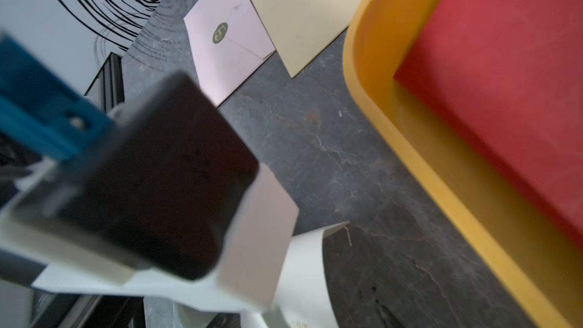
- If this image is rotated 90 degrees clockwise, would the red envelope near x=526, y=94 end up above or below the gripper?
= below
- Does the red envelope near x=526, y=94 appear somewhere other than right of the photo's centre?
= no
